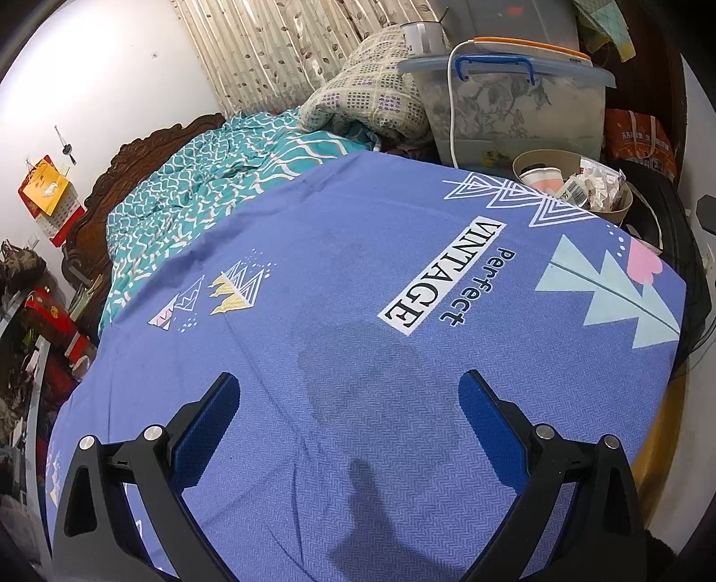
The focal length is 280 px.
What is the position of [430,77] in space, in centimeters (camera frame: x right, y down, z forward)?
(16.7, -46.7, 41.6)

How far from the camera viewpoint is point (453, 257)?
0.25m

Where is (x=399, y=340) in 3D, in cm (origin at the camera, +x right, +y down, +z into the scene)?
(3.8, 3.1, 20.9)

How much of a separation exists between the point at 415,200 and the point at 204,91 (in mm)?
2423

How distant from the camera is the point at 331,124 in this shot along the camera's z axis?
27.78 inches

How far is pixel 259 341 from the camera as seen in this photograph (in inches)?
10.33

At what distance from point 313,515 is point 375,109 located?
28.04 inches

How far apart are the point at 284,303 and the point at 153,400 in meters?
0.21

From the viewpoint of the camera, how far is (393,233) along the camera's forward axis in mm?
304

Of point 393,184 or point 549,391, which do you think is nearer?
point 549,391

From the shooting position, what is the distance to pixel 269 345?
0.25m

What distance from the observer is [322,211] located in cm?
40.5

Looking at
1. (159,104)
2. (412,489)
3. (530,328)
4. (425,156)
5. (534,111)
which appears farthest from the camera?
(159,104)

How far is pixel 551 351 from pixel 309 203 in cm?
41.5

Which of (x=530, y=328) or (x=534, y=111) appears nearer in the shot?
(x=530, y=328)

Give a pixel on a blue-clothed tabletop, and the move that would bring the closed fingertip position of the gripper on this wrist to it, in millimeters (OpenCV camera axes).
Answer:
(358, 278), offset (8, -57, 144)

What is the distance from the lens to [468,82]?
14.65 inches

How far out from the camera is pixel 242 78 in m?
1.40
